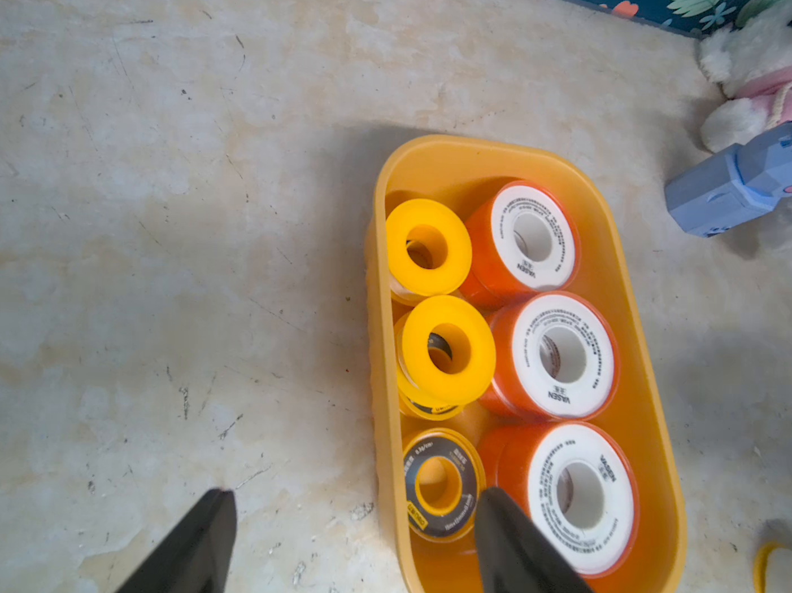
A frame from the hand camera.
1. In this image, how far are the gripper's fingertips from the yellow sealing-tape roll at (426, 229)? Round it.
approx 17 centimetres
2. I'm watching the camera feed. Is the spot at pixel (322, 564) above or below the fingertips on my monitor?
below
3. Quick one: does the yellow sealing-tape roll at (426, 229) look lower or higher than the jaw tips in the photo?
higher
